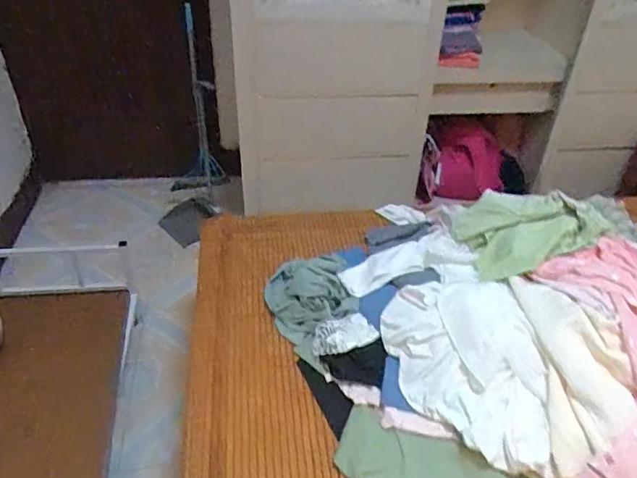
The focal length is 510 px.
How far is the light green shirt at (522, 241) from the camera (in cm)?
115.3
